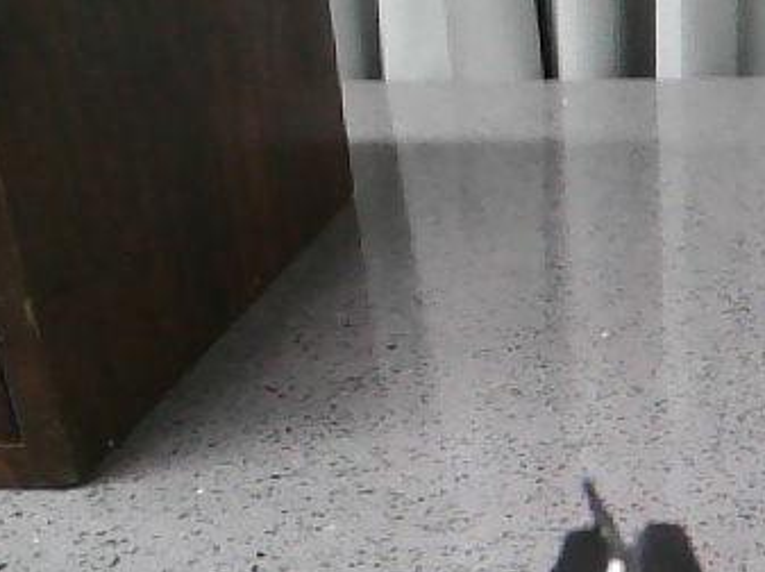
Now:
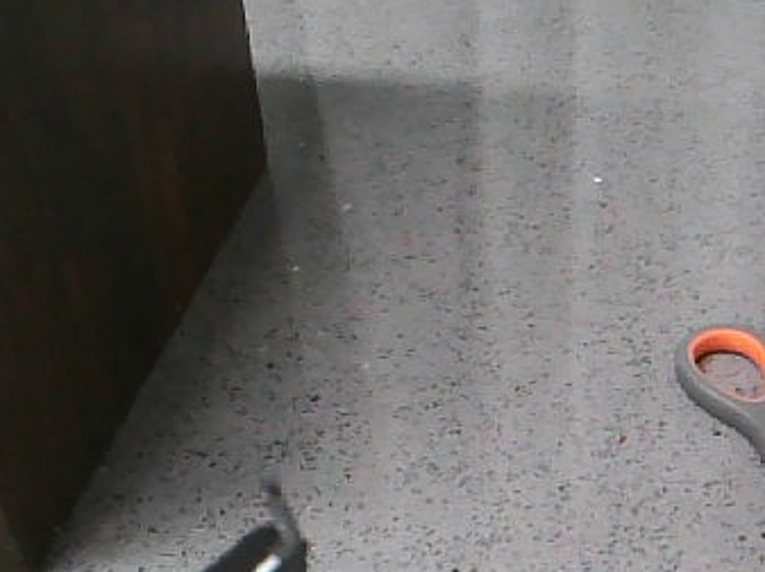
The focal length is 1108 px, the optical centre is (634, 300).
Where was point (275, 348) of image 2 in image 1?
[352, 313]
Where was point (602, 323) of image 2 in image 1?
[695, 286]
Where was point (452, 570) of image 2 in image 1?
[538, 468]
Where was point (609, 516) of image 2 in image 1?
[712, 423]
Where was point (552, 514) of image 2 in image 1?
[647, 423]
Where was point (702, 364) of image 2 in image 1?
out of view
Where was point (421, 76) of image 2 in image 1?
[506, 137]
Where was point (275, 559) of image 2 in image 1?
on the gripper
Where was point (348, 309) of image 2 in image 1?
[429, 285]
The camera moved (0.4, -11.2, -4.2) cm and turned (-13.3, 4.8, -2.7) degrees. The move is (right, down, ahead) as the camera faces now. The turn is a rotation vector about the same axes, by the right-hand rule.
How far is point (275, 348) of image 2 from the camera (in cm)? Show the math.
Same point in image 1: (352, 313)
Lens distortion: small
Corrected for the turn = (352, 313) rotated by (13.3, -4.8, 2.7) degrees = (247, 32)
Disparity in y = 32 - 348 = -316 px
Pixels from centre = 32 - 300 = -268 px
Depth = (focal length * move down - pixels from centre * move ahead) / disparity = (1108 * (-11.2) - (-268) * (-4.2)) / (-316) = (-12409.6 - 1125.6) / (-316) = -13535.2 / (-316) = 42.8 cm
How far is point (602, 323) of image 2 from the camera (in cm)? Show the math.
Same point in image 1: (695, 286)
Lens distortion: small
Corrected for the turn = (695, 286) rotated by (13.3, -4.8, 2.7) degrees = (609, 24)
Disparity in y = 24 - 323 = -299 px
Pixels from centre = 24 - 300 = -276 px
Depth = (focal length * move down - pixels from centre * move ahead) / disparity = (1108 * (-11.2) - (-276) * (-4.2)) / (-299) = (-12409.6 - 1159.2) / (-299) = -13568.8 / (-299) = 45.4 cm
